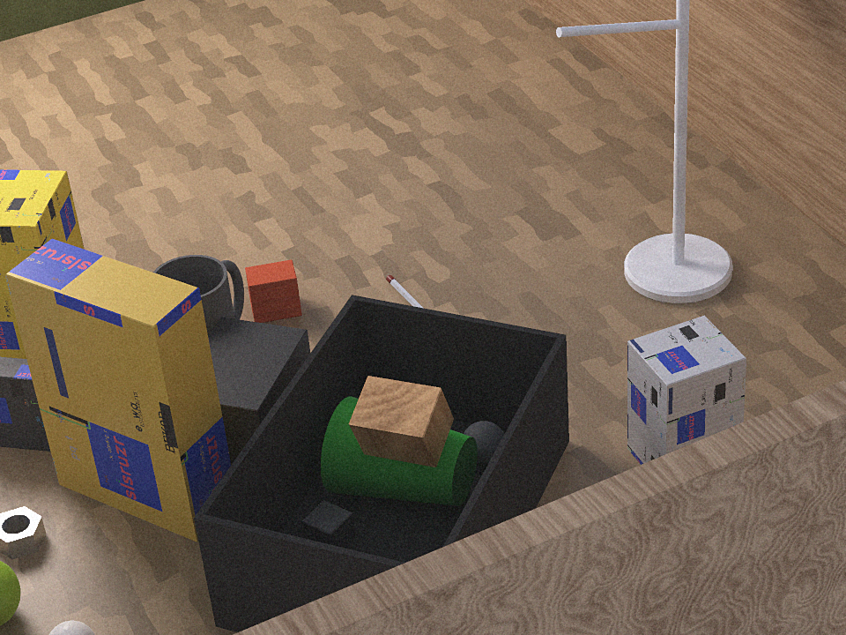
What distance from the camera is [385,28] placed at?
224.6cm

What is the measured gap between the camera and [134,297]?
1.425 meters

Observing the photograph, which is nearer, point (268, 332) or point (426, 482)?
point (426, 482)

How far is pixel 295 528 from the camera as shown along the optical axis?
153.3 cm

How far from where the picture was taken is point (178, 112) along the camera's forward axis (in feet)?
6.942

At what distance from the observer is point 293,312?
69.84 inches

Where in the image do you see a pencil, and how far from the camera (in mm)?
[403, 291], 1788 mm

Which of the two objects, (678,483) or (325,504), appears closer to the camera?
(678,483)

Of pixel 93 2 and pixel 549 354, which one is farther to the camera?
pixel 93 2

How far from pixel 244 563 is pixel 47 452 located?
13.00 inches

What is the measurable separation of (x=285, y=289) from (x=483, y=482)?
43.8 cm

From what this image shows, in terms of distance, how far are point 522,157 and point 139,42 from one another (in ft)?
1.862

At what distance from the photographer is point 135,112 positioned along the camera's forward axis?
2123 mm

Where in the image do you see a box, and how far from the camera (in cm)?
(682,387), 147.3 cm

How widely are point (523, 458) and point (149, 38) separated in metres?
1.018

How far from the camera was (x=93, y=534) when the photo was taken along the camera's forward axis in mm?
1549

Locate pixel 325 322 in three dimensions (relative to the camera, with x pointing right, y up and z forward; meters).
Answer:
(-0.096, -0.005, 1.768)

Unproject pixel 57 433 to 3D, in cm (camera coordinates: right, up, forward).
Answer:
(-31.6, -10.0, 155.6)

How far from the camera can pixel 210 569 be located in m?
1.410
